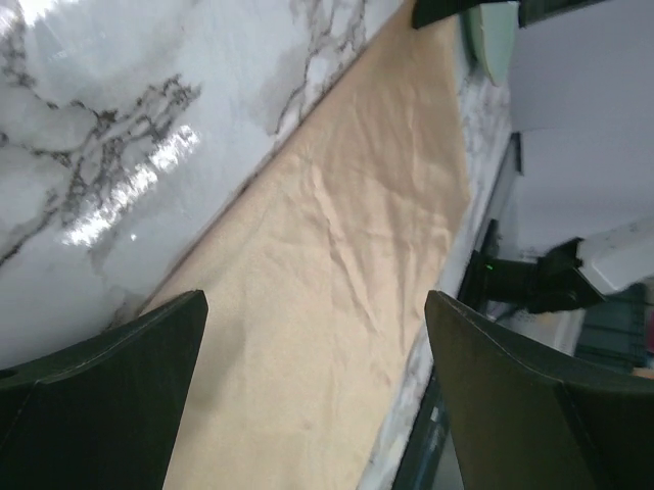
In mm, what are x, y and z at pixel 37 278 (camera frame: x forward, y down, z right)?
(113, 8, -83)

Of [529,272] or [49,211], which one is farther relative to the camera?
[529,272]

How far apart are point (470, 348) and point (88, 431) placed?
89 mm

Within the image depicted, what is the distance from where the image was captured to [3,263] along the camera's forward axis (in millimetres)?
106

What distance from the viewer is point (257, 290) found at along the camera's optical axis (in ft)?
0.622

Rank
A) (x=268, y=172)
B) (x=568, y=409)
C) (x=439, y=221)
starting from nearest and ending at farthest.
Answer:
(x=568, y=409) < (x=268, y=172) < (x=439, y=221)

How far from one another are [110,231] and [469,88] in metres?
0.437

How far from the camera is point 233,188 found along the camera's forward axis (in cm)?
17.1

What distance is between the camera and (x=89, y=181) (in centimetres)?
12.2

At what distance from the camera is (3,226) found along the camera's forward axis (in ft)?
0.343

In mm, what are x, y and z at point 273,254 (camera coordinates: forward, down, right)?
(197, 2, -28)

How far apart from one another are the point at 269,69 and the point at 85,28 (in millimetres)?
81

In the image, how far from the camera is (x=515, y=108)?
68.7 centimetres

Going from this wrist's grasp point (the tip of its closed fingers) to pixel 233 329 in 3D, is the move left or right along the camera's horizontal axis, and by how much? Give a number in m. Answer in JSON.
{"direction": "left", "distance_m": 0.037}

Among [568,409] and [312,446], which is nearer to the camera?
[568,409]

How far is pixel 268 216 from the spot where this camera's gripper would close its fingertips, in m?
0.059

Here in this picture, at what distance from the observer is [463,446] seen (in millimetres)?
110

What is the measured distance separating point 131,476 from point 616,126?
2.602 ft

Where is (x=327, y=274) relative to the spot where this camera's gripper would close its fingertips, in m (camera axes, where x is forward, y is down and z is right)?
(0.092, -0.004, 0.005)

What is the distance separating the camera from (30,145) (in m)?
0.108

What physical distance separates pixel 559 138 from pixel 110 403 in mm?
795

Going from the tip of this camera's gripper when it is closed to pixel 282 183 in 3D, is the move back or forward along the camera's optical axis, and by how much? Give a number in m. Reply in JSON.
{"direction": "forward", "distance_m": 0.048}

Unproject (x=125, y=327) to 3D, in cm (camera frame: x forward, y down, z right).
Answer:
(10.5, 2.1, -5.4)

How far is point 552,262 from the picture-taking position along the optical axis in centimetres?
51.9

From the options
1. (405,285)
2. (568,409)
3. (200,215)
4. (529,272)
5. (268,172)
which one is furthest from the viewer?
(529,272)

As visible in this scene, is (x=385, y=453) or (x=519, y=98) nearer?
(x=385, y=453)

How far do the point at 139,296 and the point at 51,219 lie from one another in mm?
38
